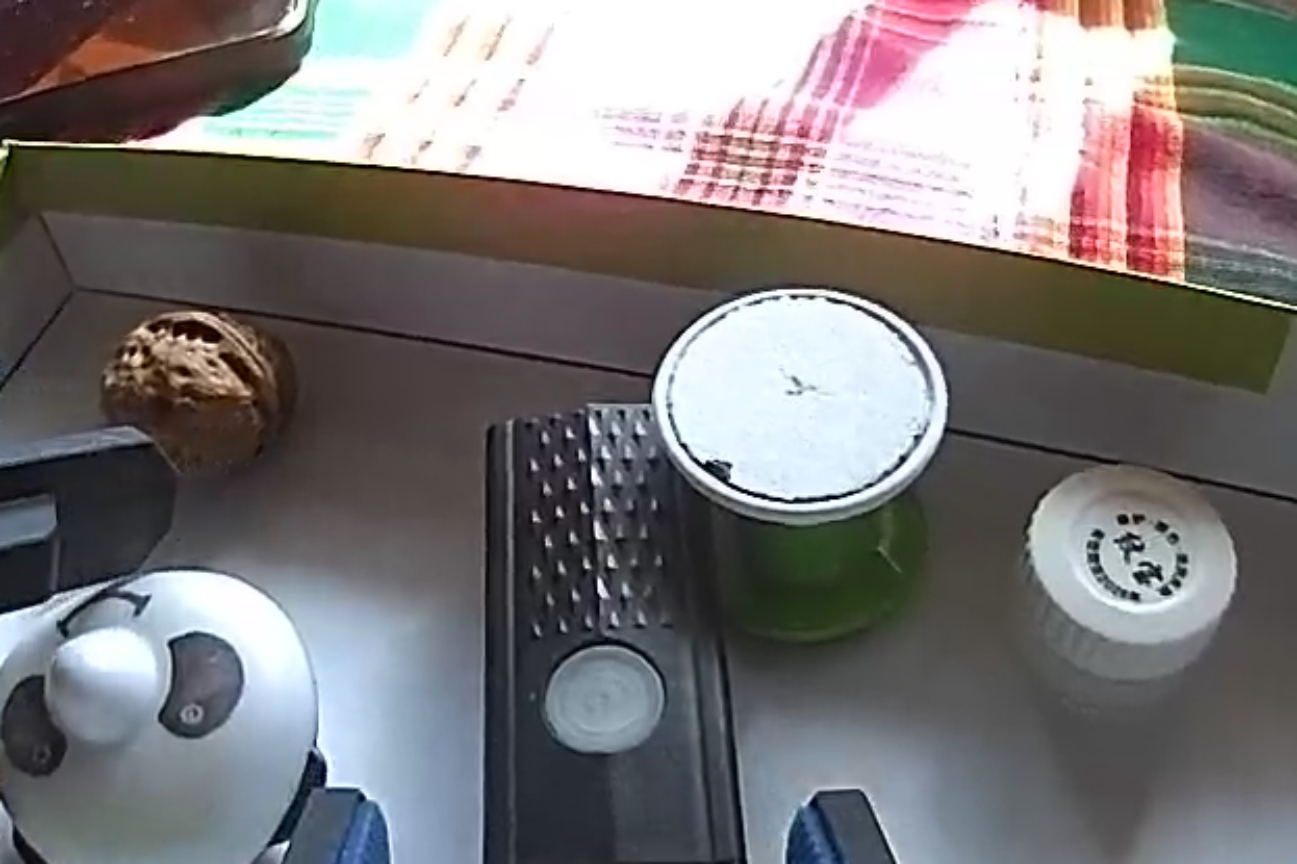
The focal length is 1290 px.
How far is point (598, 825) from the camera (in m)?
0.126
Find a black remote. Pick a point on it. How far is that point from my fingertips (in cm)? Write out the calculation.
Where the fingertips would meet: at (583, 859), depth: about 12.9 cm
Black remote: at (613, 840), depth: about 12.5 cm
Ahead = object depth - fingertip depth = 12.5 - 12.9 = -0.4 cm
Right of the fingertips: about 0.3 cm
Down from the fingertips: about -0.3 cm
Distance = sqrt(ahead^2 + right^2 + down^2) = sqrt((-0.4)^2 + 0.3^2 + (-0.3)^2) = 0.6 cm
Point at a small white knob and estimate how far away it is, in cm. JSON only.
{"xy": [105, 681], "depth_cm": 14.3}
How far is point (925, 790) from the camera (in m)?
0.146
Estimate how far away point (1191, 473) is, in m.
0.163
